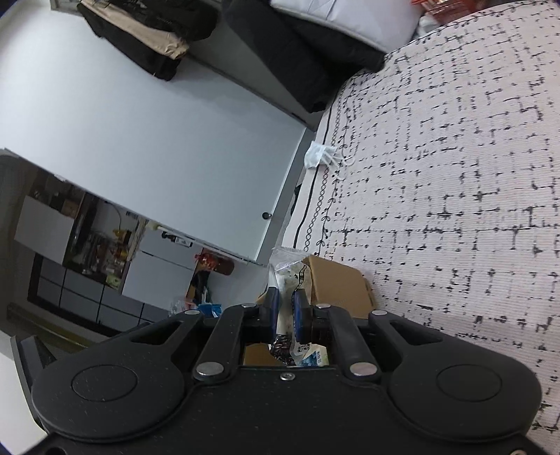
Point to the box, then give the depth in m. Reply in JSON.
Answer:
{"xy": [336, 283], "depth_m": 0.247}

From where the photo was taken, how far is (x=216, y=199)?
1345 mm

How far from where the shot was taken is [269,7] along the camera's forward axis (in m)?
0.375

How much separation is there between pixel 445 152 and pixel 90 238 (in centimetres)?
305.0

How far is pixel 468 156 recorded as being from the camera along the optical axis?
226 millimetres

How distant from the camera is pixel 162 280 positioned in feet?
7.508

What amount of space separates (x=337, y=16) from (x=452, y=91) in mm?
267

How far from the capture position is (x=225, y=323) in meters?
0.081

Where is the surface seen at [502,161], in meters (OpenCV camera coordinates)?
(0.214, -0.068, 0.187)

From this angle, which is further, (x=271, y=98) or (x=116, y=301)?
(x=116, y=301)

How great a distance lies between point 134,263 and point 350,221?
7.767 ft

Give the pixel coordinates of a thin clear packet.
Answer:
[285, 271]

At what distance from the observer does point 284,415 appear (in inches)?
1.66

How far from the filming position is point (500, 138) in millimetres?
193

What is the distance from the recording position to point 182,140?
123.4 centimetres

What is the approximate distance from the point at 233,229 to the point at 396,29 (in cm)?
122.0

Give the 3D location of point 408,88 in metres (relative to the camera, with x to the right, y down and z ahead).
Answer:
(0.189, -0.221, 0.330)

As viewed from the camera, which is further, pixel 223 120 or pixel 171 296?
pixel 171 296
